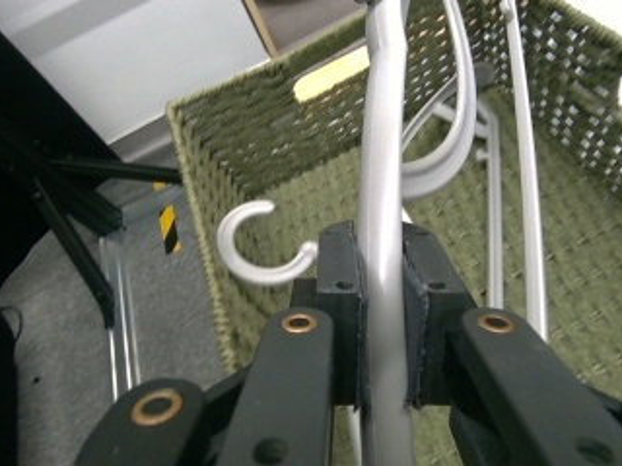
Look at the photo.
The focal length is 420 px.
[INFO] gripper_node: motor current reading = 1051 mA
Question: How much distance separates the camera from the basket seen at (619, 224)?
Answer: 271 millimeters

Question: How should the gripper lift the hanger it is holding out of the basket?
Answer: Slowly, without snagging the others.

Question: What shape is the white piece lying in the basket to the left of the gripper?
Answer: It is curved like an open hook.

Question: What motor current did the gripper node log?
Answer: The gripper node logged a motor current of 1051 mA.

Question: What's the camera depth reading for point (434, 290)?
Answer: 79 millimeters

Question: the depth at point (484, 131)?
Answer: 329 millimeters

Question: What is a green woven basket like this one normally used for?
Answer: Storing or carrying things.

